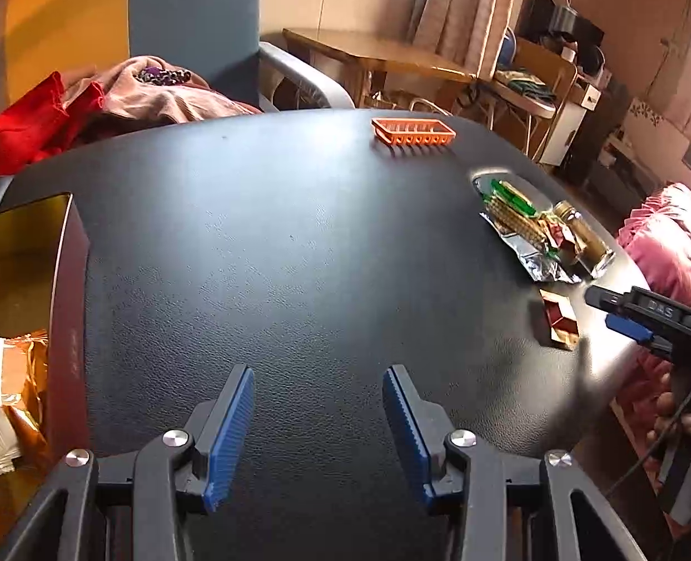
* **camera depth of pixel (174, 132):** 39.7cm.
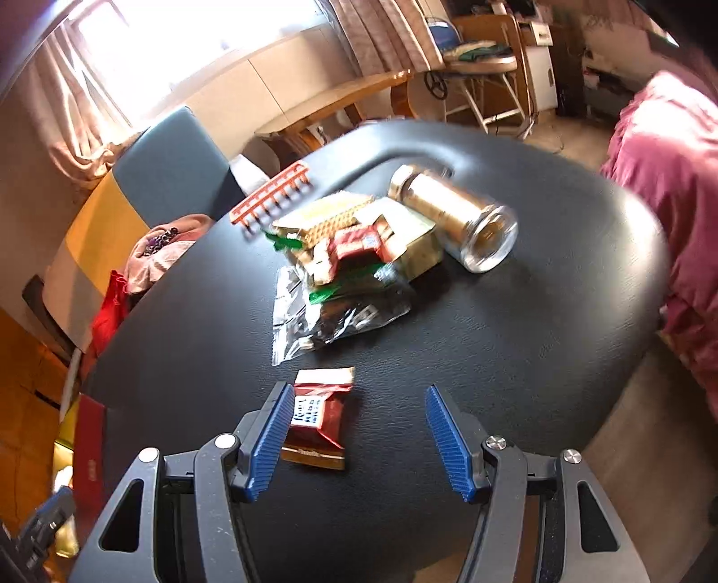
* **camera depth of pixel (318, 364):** 19.0cm.
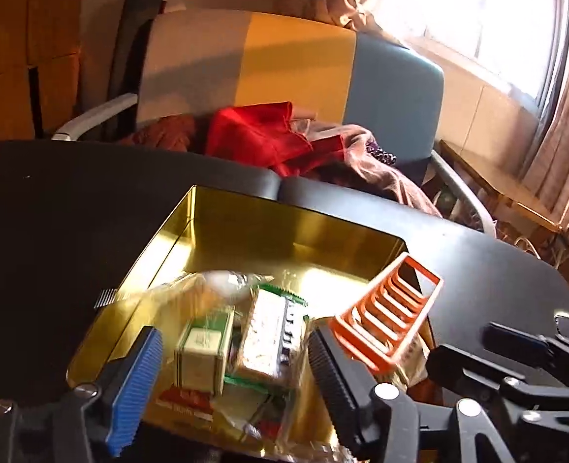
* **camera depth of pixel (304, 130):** 88.2cm.
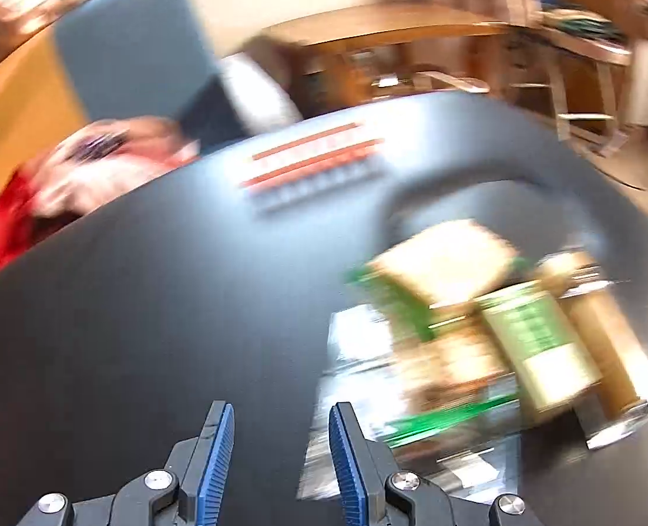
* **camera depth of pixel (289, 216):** 31.3cm.
